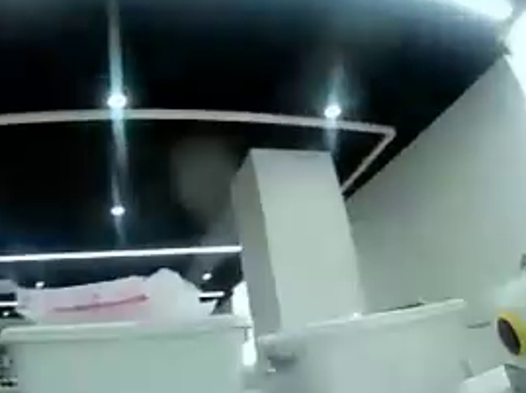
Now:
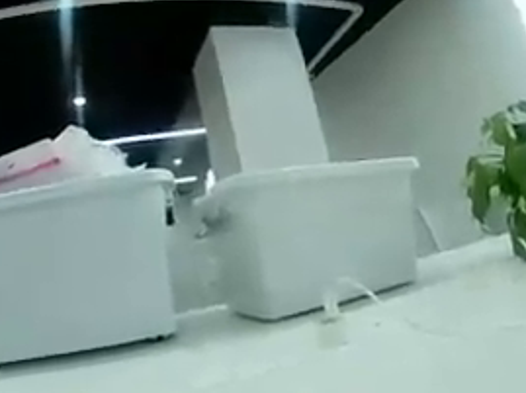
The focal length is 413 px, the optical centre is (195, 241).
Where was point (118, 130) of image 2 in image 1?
[156, 242]
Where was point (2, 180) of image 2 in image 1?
[85, 307]
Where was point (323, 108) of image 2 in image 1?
[357, 232]
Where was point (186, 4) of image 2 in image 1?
[228, 124]
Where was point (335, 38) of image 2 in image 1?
[368, 159]
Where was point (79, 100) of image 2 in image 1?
[117, 210]
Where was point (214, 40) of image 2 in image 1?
[253, 162]
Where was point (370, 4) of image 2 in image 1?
[402, 128]
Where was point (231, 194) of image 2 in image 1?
[303, 340]
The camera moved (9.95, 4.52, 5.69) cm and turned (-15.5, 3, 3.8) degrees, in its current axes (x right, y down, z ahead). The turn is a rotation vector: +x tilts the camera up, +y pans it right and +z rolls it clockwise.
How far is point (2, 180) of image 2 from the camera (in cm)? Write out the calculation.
In image 1: (85, 307)
Lens distortion: too large to triangulate
Depth by eye ≈ 66.1 cm
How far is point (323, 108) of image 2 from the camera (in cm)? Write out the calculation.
In image 1: (357, 232)
Lens distortion: too large to triangulate
Depth by eye ≈ 438.9 cm
